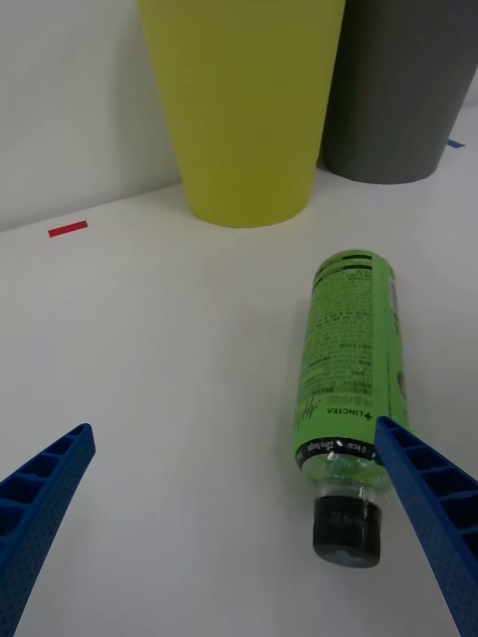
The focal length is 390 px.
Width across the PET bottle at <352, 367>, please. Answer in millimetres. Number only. 59
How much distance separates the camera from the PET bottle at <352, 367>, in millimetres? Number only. 216
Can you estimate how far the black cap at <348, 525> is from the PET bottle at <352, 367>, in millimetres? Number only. 79
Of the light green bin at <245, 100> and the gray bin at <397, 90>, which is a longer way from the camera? gray bin
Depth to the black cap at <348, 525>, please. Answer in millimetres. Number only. 175
